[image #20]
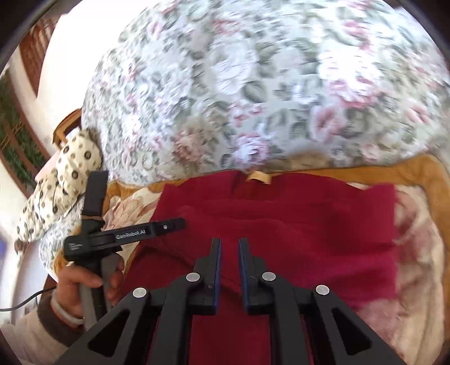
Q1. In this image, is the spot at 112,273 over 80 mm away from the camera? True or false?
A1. True.

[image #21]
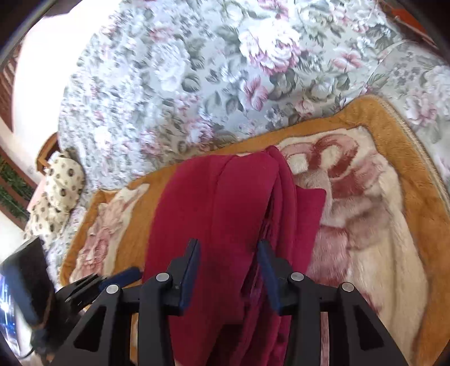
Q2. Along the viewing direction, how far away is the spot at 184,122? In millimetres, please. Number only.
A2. 362

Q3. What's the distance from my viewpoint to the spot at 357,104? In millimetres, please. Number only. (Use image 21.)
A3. 200

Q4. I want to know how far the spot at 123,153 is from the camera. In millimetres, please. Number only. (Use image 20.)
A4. 529

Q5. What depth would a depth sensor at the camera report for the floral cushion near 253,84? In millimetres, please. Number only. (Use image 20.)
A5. 270

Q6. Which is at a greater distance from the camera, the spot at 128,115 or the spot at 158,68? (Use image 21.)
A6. spot at 128,115

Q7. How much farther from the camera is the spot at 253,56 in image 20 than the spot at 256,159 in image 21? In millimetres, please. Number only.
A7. 63

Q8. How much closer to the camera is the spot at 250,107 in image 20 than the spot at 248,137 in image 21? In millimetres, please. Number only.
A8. 62

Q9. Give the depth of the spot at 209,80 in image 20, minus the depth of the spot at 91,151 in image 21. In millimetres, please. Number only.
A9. -238

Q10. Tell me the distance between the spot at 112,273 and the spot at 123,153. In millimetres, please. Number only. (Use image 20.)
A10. 499

